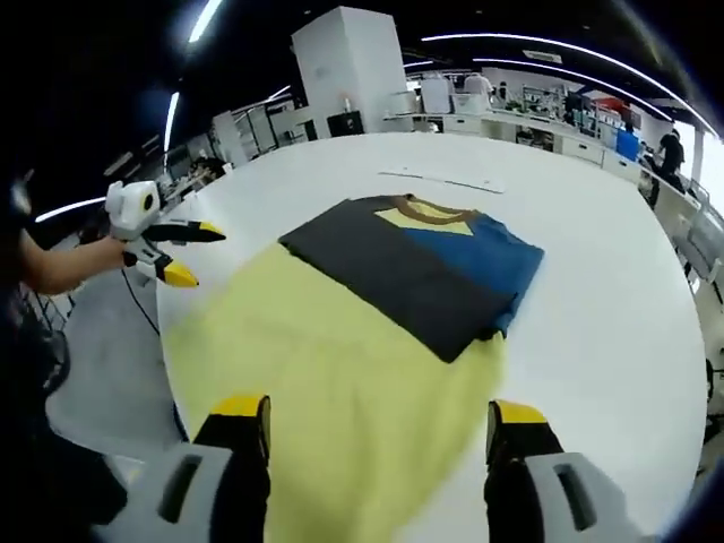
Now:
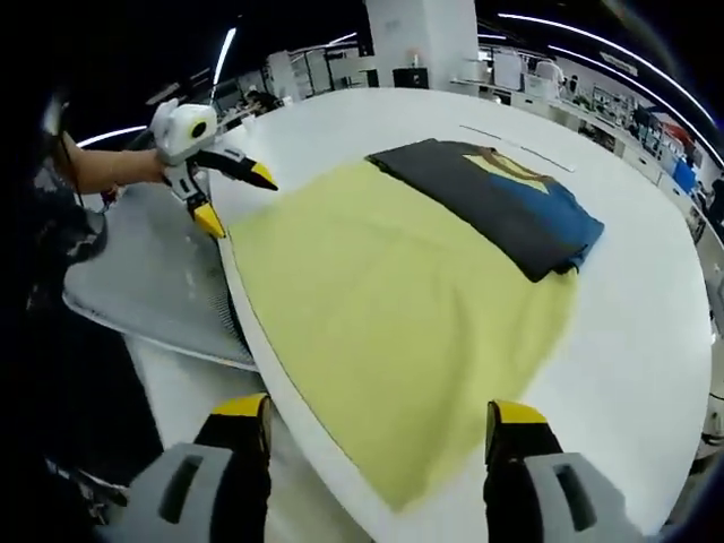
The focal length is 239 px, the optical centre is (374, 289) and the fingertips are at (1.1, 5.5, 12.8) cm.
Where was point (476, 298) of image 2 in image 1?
[378, 399]
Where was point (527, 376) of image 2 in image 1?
[438, 477]
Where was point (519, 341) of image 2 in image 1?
[428, 440]
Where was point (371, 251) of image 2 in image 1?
[276, 359]
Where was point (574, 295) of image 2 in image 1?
[499, 367]
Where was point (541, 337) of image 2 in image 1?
[456, 430]
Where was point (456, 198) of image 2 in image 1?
[361, 275]
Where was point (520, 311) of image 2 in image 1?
[431, 404]
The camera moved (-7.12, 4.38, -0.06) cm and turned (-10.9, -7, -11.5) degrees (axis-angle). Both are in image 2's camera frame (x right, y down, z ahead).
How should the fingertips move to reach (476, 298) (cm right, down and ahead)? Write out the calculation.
In image 1: (378, 399)
Lens distortion: too large to triangulate
Depth by eye ≈ 17.7 cm
Right of the camera ≈ 8.1 cm
Down from the camera ≈ 0.7 cm
From the fingertips = (right, down, depth) - fingertips = (8.1, 0.7, 17.7) - (1.1, 5.5, 12.8) = (7.0, -4.8, 4.9) cm
Between the fingers? no
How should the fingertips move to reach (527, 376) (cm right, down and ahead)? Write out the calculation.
In image 1: (438, 477)
Lens distortion: too large to triangulate
Depth by eye ≈ 13.4 cm
Right of the camera ≈ 10.7 cm
Down from the camera ≈ 6.0 cm
From the fingertips = (right, down, depth) - fingertips = (10.7, 6.0, 13.4) - (1.1, 5.5, 12.8) = (9.6, 0.5, 0.6) cm
Between the fingers? no
